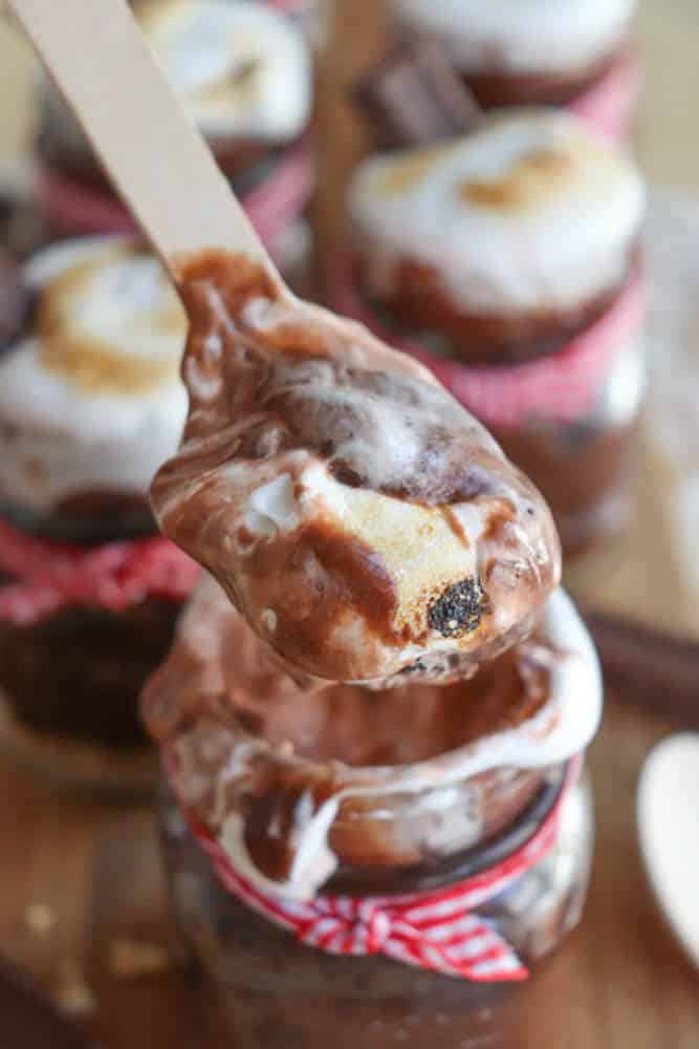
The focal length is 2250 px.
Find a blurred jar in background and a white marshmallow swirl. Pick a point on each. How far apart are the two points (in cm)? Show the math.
Blurred jar in background: pixel (519, 299), depth: about 49.2 cm
White marshmallow swirl: pixel (503, 215), depth: about 49.2 cm
Gap across the image: about 1.9 cm
Depth gap = 49.2 - 49.2 = 0.0 cm
Total distance = sqrt(gap across the image^2 + depth gap^2) = sqrt(1.9^2 + 0.0^2) = 1.9 cm
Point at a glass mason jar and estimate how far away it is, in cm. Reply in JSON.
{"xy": [546, 432], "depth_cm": 51.8}
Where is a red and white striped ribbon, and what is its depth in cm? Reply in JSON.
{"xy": [408, 918], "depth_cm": 38.2}
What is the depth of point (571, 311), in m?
0.502
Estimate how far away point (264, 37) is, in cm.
58.0
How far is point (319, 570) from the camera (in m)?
0.340
